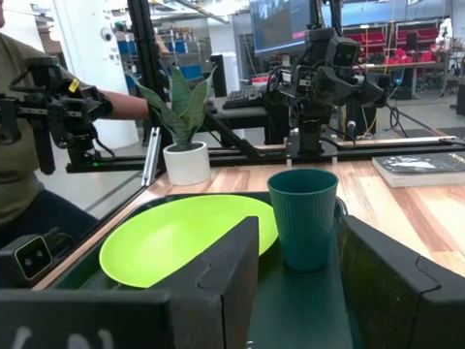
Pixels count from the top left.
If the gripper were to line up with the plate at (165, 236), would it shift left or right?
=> Left.
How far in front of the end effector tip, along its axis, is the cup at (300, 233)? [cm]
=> 20.9 cm.
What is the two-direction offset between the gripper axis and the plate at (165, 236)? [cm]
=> 16.9 cm to the left; 19.4 cm down.
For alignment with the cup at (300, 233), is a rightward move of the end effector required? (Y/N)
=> Y.
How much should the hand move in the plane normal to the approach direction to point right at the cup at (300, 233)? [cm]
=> 2.4 cm to the right; 12.5 cm down.
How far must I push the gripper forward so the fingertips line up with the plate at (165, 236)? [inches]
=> 12.4 in.
